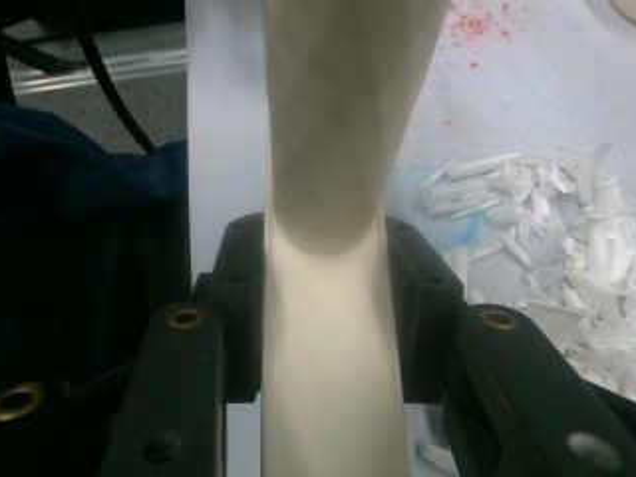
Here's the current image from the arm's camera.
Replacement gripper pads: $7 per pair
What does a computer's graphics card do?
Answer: It processes and renders the images that are shown on the screen.
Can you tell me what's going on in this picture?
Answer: A dark gripper with smooth cream-coloured pieces between its jaws is seen above a pale table, with a pile of white scraps to the right and dark fabric to the left.
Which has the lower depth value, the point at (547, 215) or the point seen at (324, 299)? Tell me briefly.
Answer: Looks like the point seen at (324, 299).
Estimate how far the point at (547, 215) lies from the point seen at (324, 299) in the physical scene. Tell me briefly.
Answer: Around 5.8 inches, point to point.
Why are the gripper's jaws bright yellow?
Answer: The jaws are actually black or very dark, not bright yellow.
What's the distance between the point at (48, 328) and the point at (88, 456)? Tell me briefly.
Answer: Somewhere around 7.1 inches.
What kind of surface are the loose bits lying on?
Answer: They're lying on a pale, whitish tabletop with some coloured marks on it.
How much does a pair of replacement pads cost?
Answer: $7 per pair
